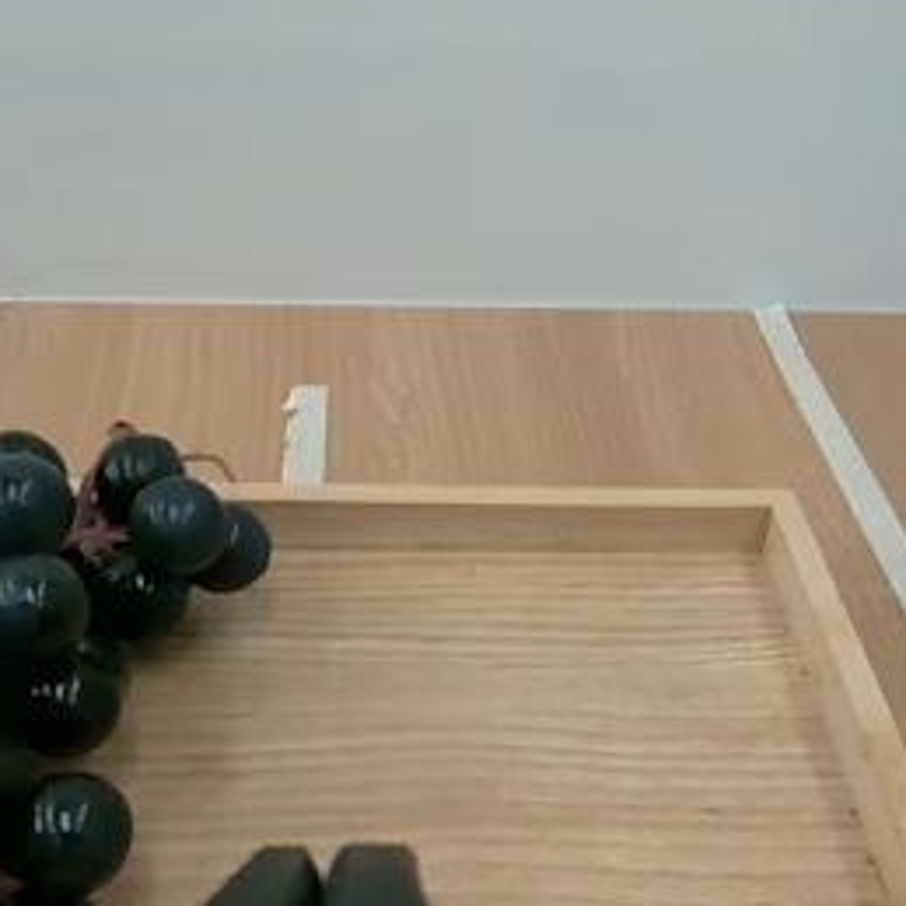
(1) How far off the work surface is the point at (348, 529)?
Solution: The point at (348, 529) is 0.6 inches above the work surface.
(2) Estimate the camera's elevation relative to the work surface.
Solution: The lens's height over the work surface is 8.6 inches.
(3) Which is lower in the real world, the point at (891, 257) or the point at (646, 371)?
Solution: Of the point at (891, 257) and the point at (646, 371), the point at (646, 371) is lower.
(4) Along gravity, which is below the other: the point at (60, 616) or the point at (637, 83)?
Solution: The one that's lower is the point at (60, 616).
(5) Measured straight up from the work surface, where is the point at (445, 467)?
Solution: Measured up from the work surface, the point at (445, 467) is at 0.0 inches.
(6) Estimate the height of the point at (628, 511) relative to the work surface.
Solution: Relative to the work surface, the height of the point at (628, 511) is 0.8 inches.
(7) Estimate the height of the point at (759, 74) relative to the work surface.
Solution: Measured up from the work surface, the point at (759, 74) is at 3.3 inches.
